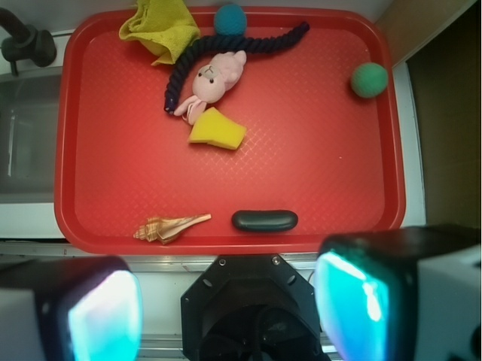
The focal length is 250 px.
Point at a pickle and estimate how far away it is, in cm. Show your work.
Position in the image: (265, 219)
Endpoints: (232, 221), (297, 221)
Span in the image = 297 − 232 = 65 px
Actual span ≈ 7.1 cm
Distance = focal length × actual span ÷ span in the image = 250 × 7.1 ÷ 65 = 27.3 cm
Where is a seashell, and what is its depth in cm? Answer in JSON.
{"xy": [169, 228], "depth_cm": 26.9}
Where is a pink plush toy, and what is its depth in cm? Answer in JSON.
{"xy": [213, 81], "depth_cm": 27.1}
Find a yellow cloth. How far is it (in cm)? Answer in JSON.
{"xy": [160, 26], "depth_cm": 27.5}
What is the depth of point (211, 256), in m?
0.284
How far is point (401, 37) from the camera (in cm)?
27.2
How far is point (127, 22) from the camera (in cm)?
27.4
